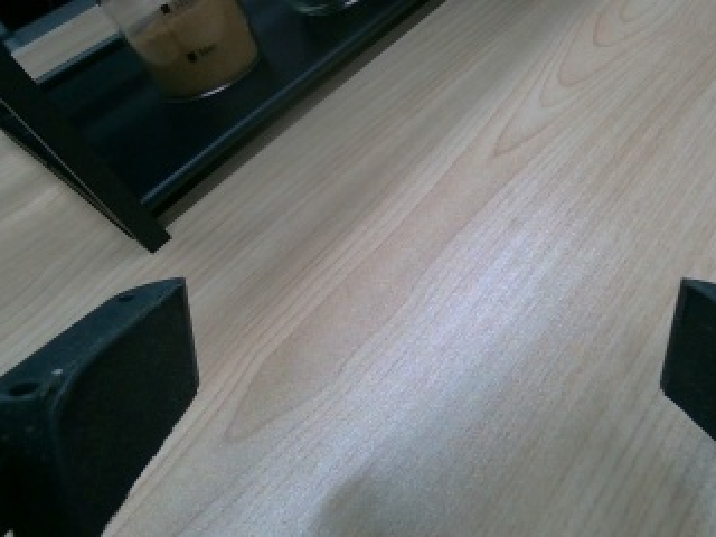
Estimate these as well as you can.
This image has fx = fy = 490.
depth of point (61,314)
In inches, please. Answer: About 4.6 inches from the camera.
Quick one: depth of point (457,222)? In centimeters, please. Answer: 9.8 centimeters from the camera.
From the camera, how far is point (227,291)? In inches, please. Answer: Approximately 4.1 inches.
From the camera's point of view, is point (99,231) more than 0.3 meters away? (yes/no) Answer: No.
